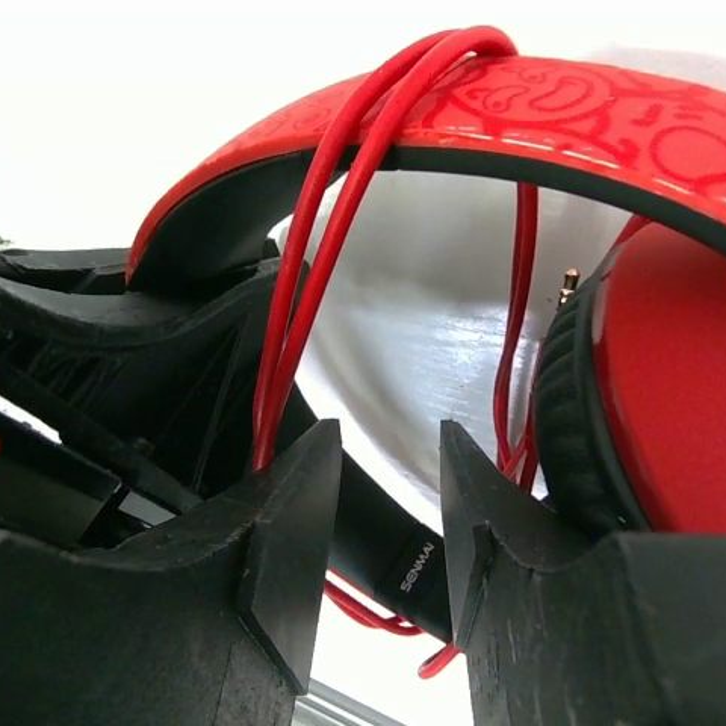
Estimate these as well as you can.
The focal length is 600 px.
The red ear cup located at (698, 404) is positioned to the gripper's right.
